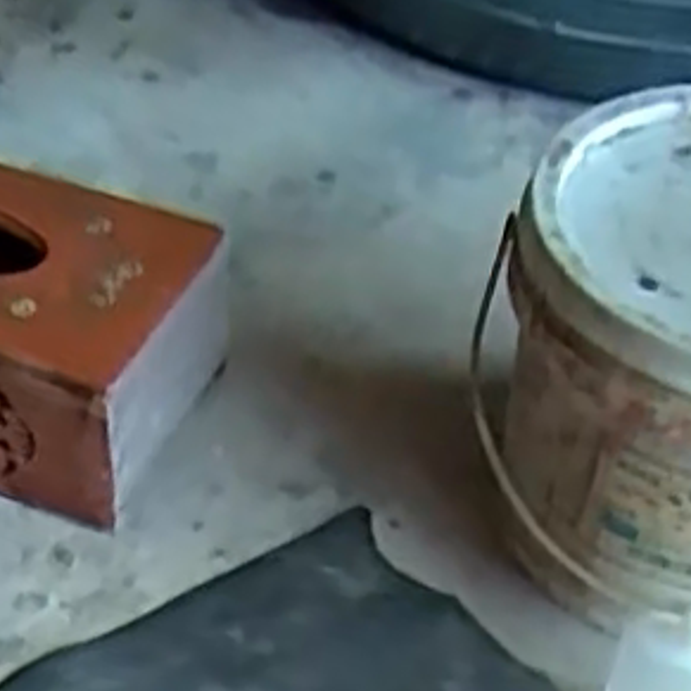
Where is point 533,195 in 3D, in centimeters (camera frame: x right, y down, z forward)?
(7.4, -5.9, 56.4)

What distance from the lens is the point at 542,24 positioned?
89.2 cm

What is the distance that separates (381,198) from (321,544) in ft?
0.892

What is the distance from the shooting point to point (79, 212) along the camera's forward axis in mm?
653

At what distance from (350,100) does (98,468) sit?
382 millimetres

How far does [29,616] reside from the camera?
598 mm

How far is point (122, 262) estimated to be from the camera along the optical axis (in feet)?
2.055

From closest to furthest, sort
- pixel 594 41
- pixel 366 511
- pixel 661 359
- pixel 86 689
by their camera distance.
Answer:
pixel 661 359, pixel 86 689, pixel 366 511, pixel 594 41

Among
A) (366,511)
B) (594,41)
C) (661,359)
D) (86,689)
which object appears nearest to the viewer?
(661,359)

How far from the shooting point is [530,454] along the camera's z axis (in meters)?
0.598

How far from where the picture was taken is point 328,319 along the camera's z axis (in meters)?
0.754

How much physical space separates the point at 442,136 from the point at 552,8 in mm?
101

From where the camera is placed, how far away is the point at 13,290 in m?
0.609

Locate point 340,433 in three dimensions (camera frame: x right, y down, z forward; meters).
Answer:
(-0.002, 0.044, 0.689)

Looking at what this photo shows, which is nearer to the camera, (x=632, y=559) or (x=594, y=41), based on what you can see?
(x=632, y=559)

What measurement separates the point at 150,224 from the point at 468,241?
221 mm

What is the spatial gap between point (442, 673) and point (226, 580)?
0.350 feet

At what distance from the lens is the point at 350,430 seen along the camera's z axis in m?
0.690

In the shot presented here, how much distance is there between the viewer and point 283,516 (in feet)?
2.117

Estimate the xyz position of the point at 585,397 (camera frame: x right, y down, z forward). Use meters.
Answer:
(0.091, 0.020, 0.533)

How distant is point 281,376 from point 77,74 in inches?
11.86

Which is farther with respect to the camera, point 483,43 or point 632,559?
point 483,43
